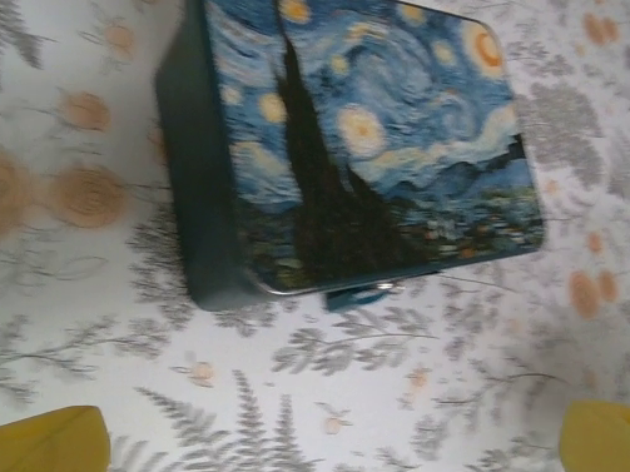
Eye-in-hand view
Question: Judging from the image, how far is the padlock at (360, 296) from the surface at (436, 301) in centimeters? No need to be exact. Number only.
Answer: 9

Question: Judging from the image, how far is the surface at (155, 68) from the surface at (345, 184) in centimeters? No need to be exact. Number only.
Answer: 12

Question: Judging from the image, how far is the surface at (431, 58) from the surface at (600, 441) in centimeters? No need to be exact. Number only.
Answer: 20

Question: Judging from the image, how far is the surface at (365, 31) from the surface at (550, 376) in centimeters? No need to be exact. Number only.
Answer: 27

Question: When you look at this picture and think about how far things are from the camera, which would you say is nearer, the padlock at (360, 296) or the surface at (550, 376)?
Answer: padlock at (360, 296)

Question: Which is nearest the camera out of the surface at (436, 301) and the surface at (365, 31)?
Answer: surface at (365, 31)

